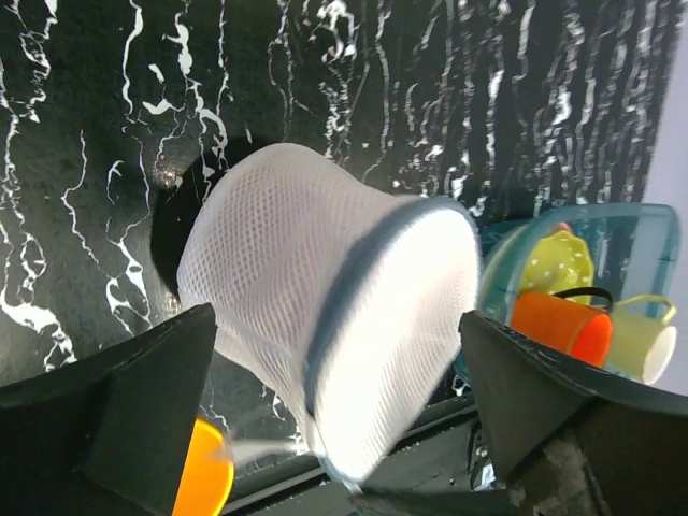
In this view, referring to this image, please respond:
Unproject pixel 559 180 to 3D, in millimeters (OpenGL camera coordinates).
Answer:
(267, 102, -520)

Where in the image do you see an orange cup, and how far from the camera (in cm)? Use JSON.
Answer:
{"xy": [559, 323], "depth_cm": 43.5}

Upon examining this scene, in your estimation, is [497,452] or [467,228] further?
[467,228]

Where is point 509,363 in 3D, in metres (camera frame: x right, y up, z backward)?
(0.042, -0.026, -0.107)

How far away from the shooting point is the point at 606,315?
0.442 m

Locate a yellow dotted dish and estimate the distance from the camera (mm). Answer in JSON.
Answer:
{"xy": [559, 263], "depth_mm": 525}

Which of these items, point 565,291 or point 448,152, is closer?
point 448,152

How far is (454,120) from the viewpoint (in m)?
0.404

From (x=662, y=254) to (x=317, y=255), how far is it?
1.915 feet

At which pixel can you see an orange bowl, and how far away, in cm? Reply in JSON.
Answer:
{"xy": [202, 473], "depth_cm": 29.8}

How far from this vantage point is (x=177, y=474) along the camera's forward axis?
114 millimetres

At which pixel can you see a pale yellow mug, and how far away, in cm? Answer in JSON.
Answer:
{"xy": [634, 344], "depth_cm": 52.6}

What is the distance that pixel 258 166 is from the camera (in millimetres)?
244

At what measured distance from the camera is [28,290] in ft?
0.826

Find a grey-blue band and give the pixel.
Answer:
(344, 290)

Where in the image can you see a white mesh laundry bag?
(280,258)

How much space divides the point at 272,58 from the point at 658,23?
0.569m

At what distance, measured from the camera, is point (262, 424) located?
368 mm

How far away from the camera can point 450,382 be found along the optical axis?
499 millimetres

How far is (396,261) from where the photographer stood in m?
0.199

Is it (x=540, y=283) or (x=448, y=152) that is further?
(x=540, y=283)

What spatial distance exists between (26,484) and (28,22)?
26.1 cm

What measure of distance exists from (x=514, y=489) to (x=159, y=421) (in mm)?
90
